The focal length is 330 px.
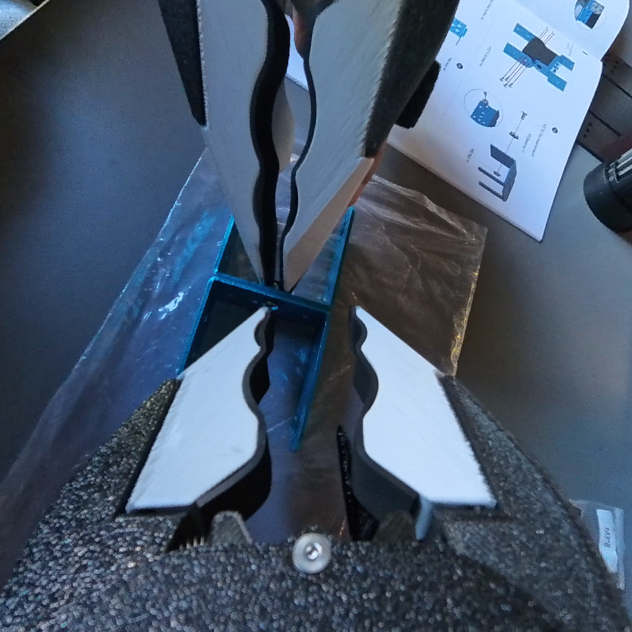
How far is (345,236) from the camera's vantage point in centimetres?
17.0

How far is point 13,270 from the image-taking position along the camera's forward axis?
149 mm

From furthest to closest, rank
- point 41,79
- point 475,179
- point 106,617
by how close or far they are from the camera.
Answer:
point 475,179, point 41,79, point 106,617

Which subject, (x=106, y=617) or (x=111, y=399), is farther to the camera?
(x=111, y=399)

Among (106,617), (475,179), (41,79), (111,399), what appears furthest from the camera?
(475,179)

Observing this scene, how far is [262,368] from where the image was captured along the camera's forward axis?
102 millimetres

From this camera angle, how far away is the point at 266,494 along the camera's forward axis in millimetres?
74

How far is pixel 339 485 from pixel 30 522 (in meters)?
0.126

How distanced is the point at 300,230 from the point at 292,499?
0.390 ft

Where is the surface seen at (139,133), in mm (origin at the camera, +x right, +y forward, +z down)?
(-95, 186, -97)

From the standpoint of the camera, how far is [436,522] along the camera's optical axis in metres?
0.058

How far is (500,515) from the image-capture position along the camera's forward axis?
0.189 ft

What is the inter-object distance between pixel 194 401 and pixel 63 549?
3.8 cm

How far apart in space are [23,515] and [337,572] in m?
0.144

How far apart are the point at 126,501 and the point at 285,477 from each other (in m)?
0.099

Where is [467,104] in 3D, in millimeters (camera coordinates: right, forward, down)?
(112, 256, -155)

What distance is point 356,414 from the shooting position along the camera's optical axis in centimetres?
16.5

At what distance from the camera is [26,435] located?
130 mm

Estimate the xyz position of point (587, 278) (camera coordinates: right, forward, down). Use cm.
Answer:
(19.1, 23.4, -2.5)

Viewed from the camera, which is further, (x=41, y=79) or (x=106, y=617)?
(x=41, y=79)

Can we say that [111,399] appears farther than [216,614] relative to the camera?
Yes

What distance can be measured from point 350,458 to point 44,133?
22.3 centimetres

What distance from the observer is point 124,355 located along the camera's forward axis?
14.9cm
